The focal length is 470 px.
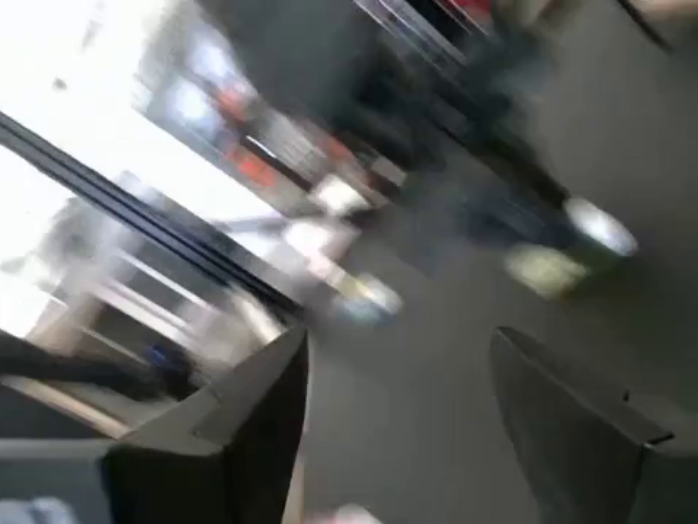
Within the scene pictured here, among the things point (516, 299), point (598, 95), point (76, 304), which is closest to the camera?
point (516, 299)

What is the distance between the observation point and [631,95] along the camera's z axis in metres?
0.370

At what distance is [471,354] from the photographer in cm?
35.3

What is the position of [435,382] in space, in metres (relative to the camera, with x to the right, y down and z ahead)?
(0.069, 0.095, 0.372)

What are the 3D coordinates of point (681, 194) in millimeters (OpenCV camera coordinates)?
(196, -40, 273)

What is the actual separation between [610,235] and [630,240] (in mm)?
12

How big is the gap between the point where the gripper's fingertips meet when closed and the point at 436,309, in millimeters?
335

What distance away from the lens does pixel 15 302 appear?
3.853 m

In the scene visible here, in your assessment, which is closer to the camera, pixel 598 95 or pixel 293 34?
pixel 293 34

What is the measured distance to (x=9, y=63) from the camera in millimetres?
3033

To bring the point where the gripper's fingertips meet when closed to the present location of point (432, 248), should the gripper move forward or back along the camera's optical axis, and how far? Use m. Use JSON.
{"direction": "forward", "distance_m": 0.129}

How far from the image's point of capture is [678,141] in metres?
0.298

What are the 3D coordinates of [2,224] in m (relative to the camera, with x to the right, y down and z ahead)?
(-2.625, -0.280, 3.536)

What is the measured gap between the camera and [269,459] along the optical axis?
7.5 cm

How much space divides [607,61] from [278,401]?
1.596ft

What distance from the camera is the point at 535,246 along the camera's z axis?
290mm

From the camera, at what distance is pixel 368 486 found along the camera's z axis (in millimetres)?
366

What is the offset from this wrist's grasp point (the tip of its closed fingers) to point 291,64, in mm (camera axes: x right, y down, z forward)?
(-39, -113, 114)

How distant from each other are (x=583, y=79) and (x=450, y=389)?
1.081ft

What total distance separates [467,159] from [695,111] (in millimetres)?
194

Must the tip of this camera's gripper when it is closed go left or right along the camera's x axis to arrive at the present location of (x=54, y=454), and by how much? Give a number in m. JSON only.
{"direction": "left", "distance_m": 0.033}

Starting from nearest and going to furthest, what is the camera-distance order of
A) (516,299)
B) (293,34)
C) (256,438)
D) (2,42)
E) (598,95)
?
1. (256,438)
2. (293,34)
3. (516,299)
4. (598,95)
5. (2,42)

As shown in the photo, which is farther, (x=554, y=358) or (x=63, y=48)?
(x=63, y=48)

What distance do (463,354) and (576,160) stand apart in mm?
186

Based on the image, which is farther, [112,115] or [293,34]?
[112,115]

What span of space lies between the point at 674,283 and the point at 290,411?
0.241 meters

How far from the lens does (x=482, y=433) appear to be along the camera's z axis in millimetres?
298
